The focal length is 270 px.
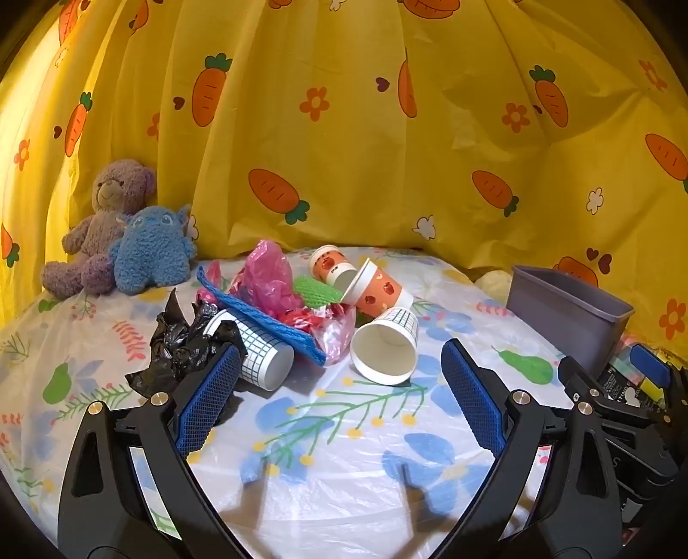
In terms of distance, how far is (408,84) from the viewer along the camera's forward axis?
0.403 m

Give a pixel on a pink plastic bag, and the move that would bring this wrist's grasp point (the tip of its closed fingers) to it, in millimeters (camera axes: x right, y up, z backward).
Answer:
(269, 275), offset (-84, 33, -173)

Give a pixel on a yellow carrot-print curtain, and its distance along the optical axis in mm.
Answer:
(366, 129), 460 mm

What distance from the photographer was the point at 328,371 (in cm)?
26.6

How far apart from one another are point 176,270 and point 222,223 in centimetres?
13.2

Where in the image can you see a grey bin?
(568, 314)

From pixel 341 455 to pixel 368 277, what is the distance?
8.18 inches

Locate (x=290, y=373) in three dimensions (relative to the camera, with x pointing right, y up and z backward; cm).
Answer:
(-5.3, -10.5, -26.2)

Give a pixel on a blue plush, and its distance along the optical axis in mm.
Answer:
[151,250], 407 mm

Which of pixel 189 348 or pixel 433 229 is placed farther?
pixel 433 229

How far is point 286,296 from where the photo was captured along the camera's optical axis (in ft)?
1.037

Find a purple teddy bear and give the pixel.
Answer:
(103,224)

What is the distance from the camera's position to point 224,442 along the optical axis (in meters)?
0.168

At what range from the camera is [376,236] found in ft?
1.936

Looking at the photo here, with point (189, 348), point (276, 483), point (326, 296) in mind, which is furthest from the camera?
point (326, 296)

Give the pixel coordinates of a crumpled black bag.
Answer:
(181,344)

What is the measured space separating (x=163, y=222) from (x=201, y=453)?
1.544 ft

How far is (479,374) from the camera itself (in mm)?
81

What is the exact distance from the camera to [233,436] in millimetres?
177

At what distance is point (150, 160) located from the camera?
0.493m

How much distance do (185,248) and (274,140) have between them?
305mm

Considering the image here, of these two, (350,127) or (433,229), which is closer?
(350,127)

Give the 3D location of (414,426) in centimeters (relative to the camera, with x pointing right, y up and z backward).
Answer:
(6.6, -13.6, -19.8)
